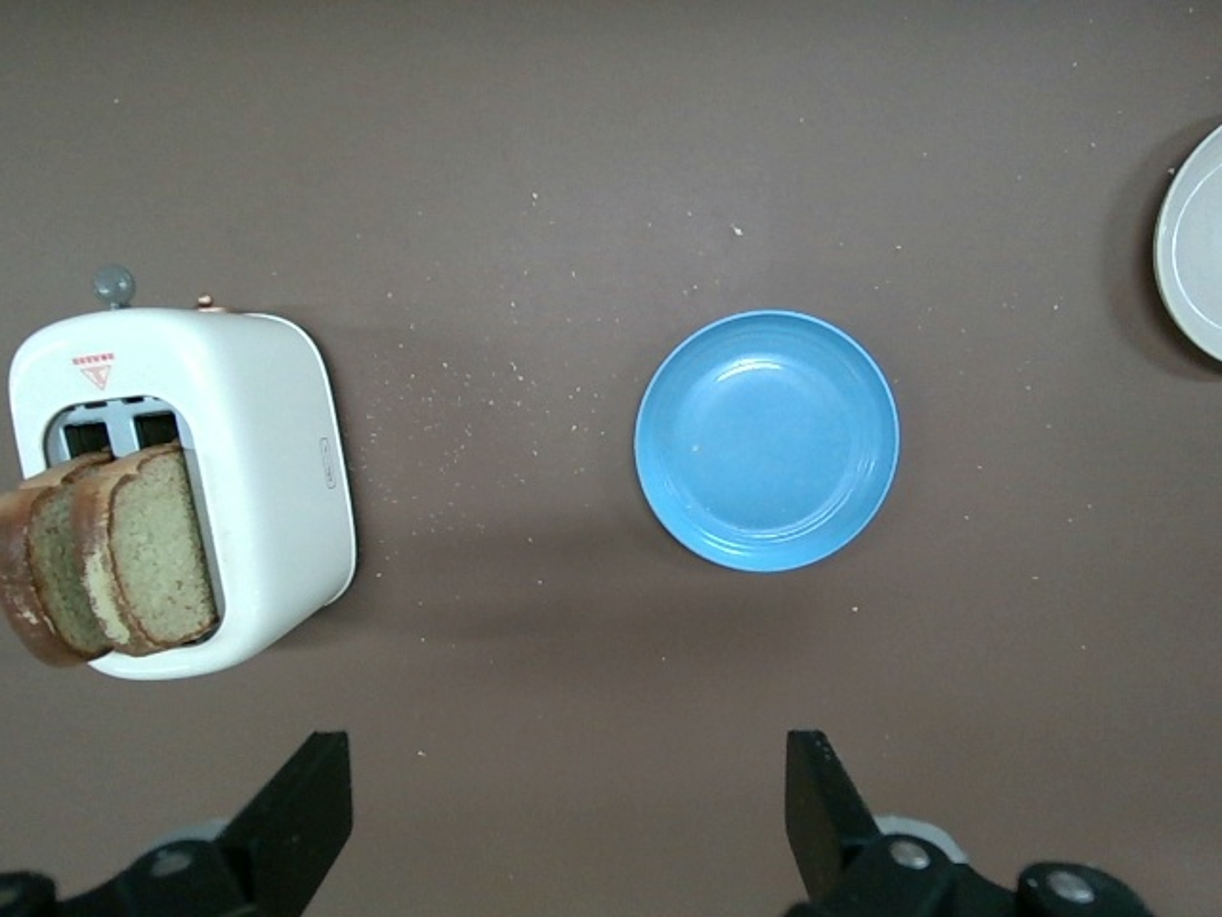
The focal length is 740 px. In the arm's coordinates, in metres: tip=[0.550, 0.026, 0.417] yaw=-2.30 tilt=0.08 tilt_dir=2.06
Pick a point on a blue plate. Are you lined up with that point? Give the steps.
Blue plate: at (768, 442)
Spot straight below the gripper: (619, 456)
Error right in the image ~ 0.115 m
Error up in the image ~ 0.011 m
Image right, in the arm's axes = (cos(yaw), sin(yaw)) = (cos(-2.30), sin(-2.30)) = (-0.666, -0.746)
Image up, in the arm's axes = (-sin(yaw), cos(yaw)) = (0.746, -0.666)
Move = error right * image right + error up * image up = 0.115 * (-0.666, -0.746) + 0.011 * (0.746, -0.666) = (-0.068, -0.093) m
New position = tip + move = (0.550, 0.026) + (-0.068, -0.093) = (0.482, -0.067) m
Distance to move = sqrt((-0.068)**2 + (-0.093)**2) = 0.115 m
Lined up (within 0.02 m)? 0.115 >= 0.02, so no
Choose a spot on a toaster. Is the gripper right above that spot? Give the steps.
Toaster: at (268, 459)
Spot straight below the gripper: (619, 456)
Error right in the image ~ -0.215 m
Error up in the image ~ 0.023 m
Image right, in the arm's axes = (cos(yaw), sin(yaw)) = (cos(-2.30), sin(-2.30)) = (-0.666, -0.746)
Image up, in the arm's axes = (-sin(yaw), cos(yaw)) = (0.746, -0.666)
Move = error right * image right + error up * image up = -0.215 * (-0.666, -0.746) + 0.023 * (0.746, -0.666) = (0.160, 0.145) m
New position = tip + move = (0.550, 0.026) + (0.160, 0.145) = (0.710, 0.171) m
Distance to move = sqrt(0.160**2 + 0.145**2) = 0.216 m
Lined up (within 0.02 m)? 0.216 >= 0.02, so no
